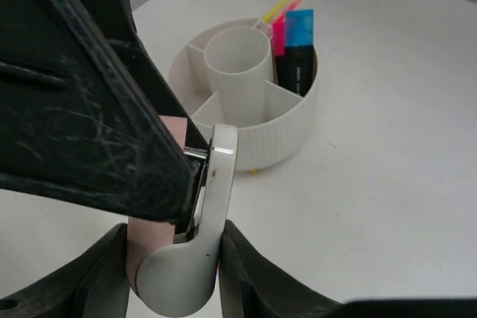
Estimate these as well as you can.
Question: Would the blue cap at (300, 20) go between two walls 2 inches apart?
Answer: yes

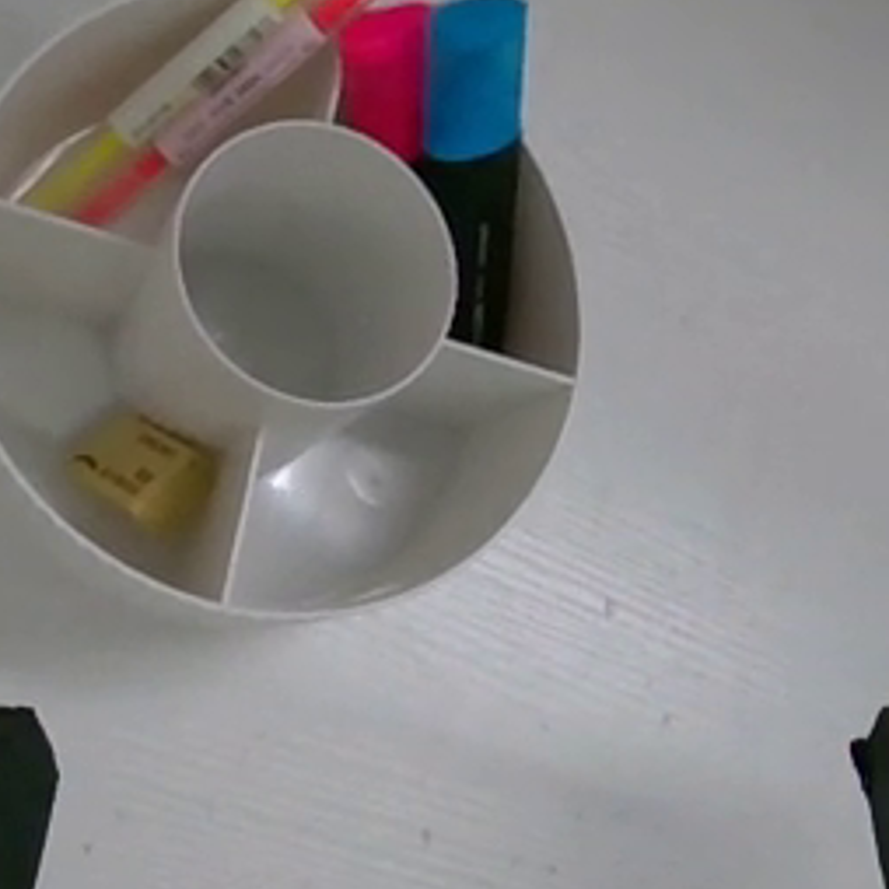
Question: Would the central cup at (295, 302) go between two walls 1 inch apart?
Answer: no

